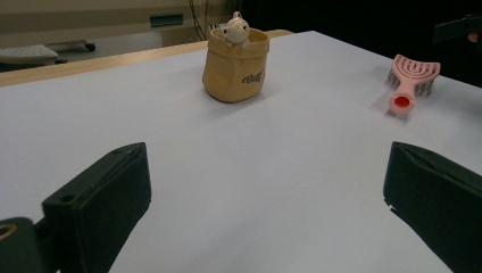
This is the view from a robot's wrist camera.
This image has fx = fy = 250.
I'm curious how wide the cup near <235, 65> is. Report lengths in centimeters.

approx. 7.4 cm

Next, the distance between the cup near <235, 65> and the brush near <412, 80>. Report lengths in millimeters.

approx. 290 mm

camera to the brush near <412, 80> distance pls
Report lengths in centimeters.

approx. 38.3 cm

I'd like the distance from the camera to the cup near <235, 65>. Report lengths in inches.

approx. 11.5 in

